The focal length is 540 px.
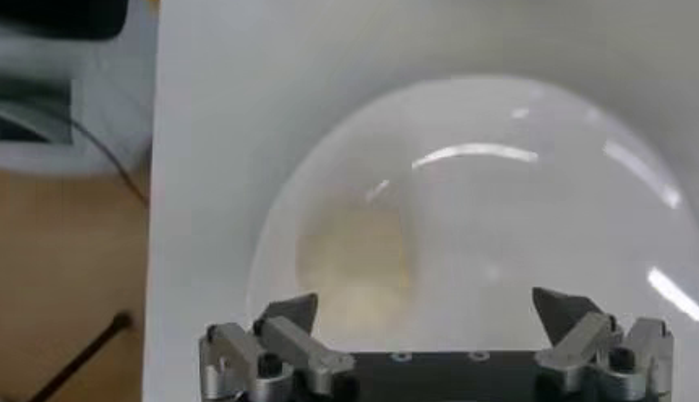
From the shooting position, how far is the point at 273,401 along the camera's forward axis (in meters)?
0.15

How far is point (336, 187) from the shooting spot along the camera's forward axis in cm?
35.4

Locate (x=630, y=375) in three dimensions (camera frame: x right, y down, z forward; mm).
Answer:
(78, 48, 142)

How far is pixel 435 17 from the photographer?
0.37 meters

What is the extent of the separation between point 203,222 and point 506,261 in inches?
8.25

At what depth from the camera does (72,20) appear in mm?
831

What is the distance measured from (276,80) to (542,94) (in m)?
0.18

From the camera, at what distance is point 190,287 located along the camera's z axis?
1.244 feet

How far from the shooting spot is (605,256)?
35.4 centimetres

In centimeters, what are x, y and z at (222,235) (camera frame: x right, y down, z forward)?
(-8.5, 2.3, 37.8)

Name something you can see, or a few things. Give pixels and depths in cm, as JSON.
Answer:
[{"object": "plate", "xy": [561, 198], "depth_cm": 35.4}]

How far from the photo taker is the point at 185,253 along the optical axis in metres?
0.38

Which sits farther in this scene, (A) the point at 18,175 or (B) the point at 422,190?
(A) the point at 18,175

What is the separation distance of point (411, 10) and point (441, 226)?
0.498ft

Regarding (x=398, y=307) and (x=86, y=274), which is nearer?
(x=398, y=307)

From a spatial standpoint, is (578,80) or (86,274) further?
(86,274)

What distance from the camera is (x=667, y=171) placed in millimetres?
334

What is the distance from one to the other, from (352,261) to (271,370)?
21.2cm
